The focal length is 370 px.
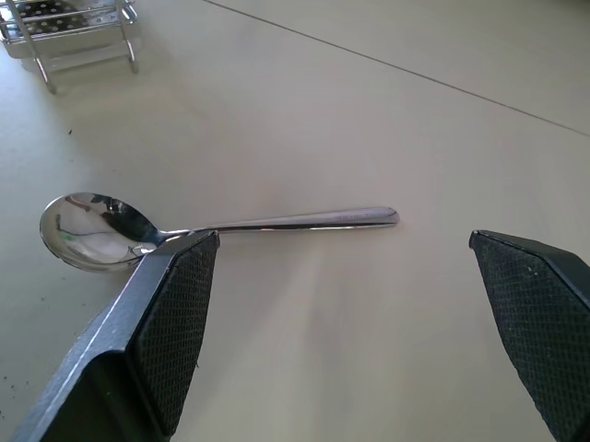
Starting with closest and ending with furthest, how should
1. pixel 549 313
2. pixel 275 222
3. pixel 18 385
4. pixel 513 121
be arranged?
pixel 549 313 → pixel 18 385 → pixel 275 222 → pixel 513 121

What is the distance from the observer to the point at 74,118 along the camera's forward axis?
8.74 inches

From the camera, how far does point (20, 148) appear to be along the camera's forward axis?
0.663 ft

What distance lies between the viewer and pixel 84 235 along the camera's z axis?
0.16 metres

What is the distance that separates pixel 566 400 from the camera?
0.217 ft

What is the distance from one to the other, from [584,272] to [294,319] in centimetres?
11.7

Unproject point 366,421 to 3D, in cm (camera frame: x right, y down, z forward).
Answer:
(3.1, 8.0, 14.4)

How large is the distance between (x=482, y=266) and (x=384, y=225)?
103 millimetres

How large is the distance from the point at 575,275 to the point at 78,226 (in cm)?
17.9

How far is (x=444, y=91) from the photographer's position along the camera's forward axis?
0.30 meters

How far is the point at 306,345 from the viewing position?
0.16 m

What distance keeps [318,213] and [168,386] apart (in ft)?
0.47

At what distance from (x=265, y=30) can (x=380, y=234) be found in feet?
0.70

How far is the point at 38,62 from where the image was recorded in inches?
9.00

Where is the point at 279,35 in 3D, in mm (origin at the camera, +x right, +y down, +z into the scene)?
(-8, -157, 306)

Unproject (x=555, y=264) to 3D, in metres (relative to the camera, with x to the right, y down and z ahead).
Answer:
(0.053, 0.009, 0.072)

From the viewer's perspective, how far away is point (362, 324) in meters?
0.17

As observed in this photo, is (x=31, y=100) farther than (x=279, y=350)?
Yes

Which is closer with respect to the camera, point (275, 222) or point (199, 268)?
point (199, 268)

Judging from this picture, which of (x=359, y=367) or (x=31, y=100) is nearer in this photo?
(x=359, y=367)

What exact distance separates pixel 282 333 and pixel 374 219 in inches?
3.28

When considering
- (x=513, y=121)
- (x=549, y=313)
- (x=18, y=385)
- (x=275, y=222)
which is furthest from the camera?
(x=513, y=121)

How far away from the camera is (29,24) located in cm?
22.0
